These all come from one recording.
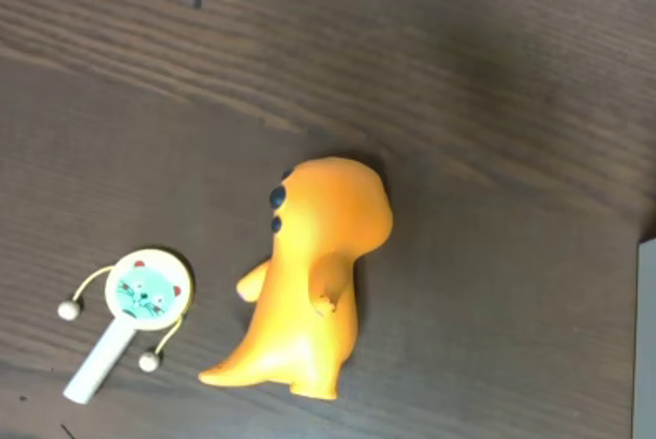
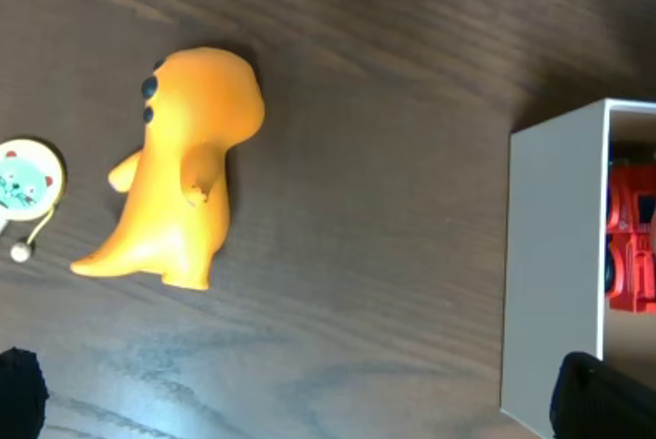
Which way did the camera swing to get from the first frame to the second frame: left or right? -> right
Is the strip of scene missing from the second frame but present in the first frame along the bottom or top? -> top
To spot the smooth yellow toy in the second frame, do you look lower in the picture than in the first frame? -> no
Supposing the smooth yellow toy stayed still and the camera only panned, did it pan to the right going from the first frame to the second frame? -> yes
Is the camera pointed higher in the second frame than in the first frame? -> no
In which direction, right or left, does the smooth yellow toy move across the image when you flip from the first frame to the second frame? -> left
